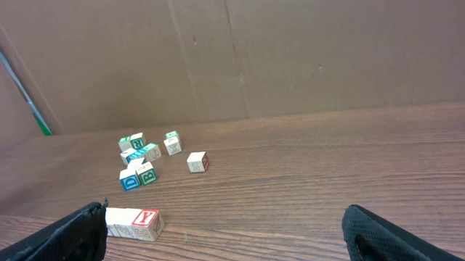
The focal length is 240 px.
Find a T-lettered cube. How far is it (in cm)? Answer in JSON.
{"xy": [197, 159], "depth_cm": 45.4}
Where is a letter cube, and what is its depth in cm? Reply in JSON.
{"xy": [128, 176], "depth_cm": 45.2}
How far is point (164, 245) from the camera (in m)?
0.32
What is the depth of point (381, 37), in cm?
48.5
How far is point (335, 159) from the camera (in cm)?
41.3
